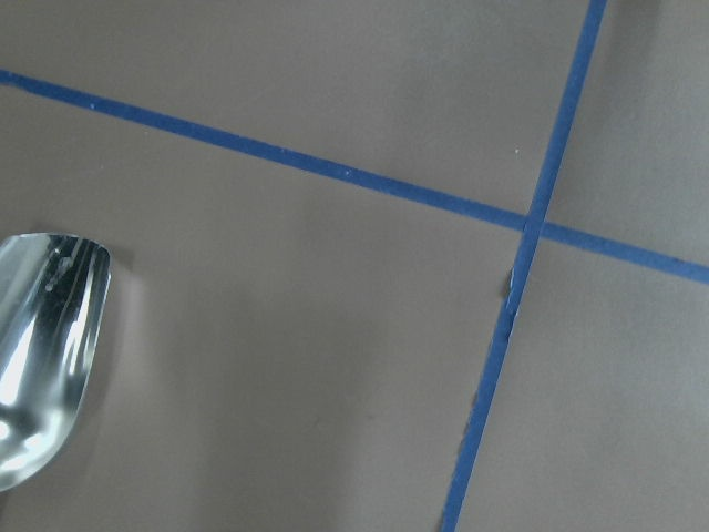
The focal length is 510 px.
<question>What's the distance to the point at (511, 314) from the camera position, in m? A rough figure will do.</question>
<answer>Looks like 0.31 metres.</answer>
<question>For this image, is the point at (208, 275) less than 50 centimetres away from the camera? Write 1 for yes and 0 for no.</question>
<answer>1</answer>
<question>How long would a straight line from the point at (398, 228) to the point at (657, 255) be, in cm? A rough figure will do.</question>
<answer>~16 centimetres</answer>
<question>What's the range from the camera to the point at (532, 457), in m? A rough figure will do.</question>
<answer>It's roughly 0.31 metres from the lens.</answer>
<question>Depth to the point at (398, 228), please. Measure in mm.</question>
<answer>316 millimetres from the camera.</answer>
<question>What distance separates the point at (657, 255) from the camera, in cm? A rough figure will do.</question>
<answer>About 31 centimetres from the camera.</answer>
